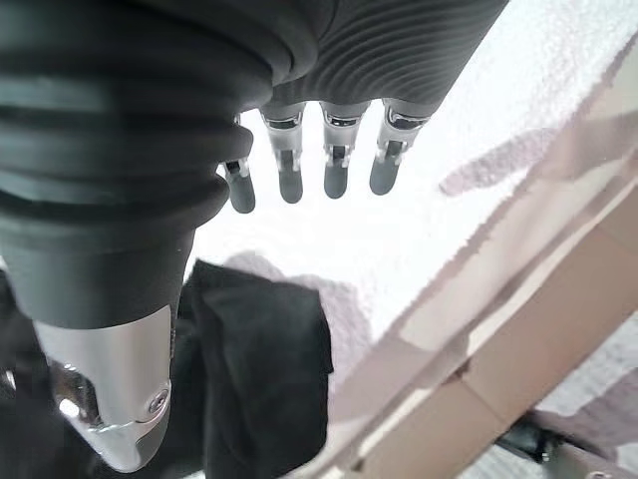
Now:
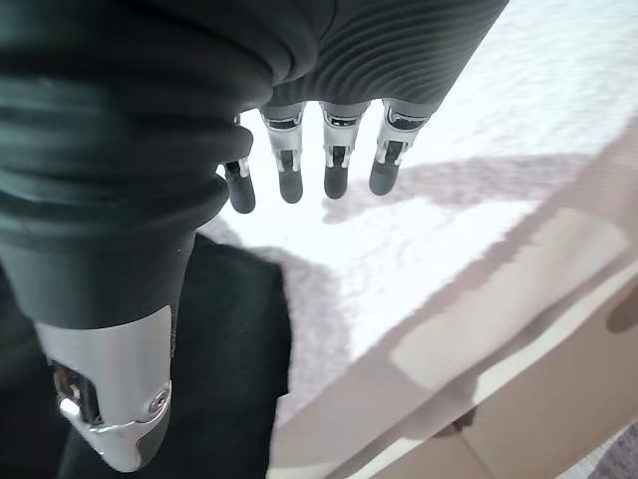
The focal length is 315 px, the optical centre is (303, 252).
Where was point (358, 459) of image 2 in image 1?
[386, 410]
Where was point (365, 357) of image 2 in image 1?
[381, 340]
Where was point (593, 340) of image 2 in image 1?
[554, 293]
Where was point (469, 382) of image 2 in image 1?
[462, 340]
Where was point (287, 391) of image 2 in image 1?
[333, 370]
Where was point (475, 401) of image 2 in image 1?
[468, 353]
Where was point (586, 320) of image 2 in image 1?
[547, 279]
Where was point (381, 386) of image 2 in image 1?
[396, 356]
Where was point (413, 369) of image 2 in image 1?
[417, 340]
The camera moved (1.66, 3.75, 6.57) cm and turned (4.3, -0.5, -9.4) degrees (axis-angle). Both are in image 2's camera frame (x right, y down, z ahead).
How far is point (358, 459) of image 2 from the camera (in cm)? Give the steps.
In image 1: (386, 410)
Lens distortion: small
Without the rotation = (386, 410) rotated by (-4.3, 0.5, 9.4) degrees = (362, 454)
Parallax in y = 454 - 459 = -5 px, too small to triangulate
Depth: about 24.2 cm
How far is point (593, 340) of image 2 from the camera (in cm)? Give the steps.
In image 1: (554, 293)
Lens distortion: small
Without the rotation = (554, 293) rotated by (-4.3, 0.5, 9.4) degrees = (551, 360)
Parallax in x = 551 - 593 = -42 px
Pixels from centre = 551 - 303 = 248 px
Depth = (focal length * move right - pixels from centre * move ahead) / parallax = (315 * 1.66 - 248 * 6.57) / (-42) = (522.9 - 1629.36) / (-42) = -1106.46 / (-42) = 26.3 cm
